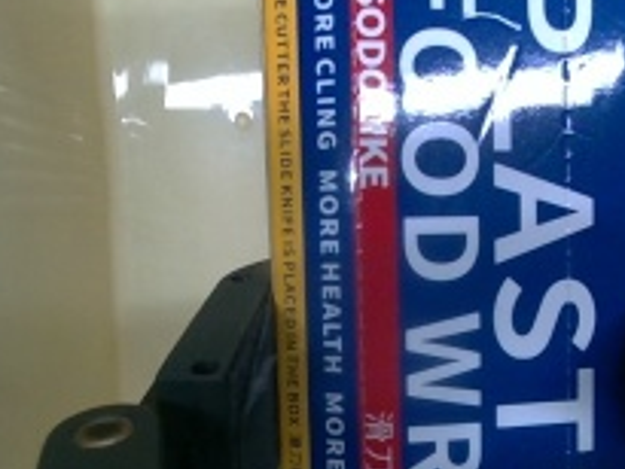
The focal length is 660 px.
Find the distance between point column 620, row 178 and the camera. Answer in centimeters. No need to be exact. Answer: 9
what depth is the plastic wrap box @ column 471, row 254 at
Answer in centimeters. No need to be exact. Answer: 9
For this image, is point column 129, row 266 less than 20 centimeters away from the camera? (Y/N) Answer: N
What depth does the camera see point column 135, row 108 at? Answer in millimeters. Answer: 347
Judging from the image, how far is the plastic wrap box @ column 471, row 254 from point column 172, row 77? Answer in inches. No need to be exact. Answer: 11
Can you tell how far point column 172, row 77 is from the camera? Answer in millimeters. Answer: 347
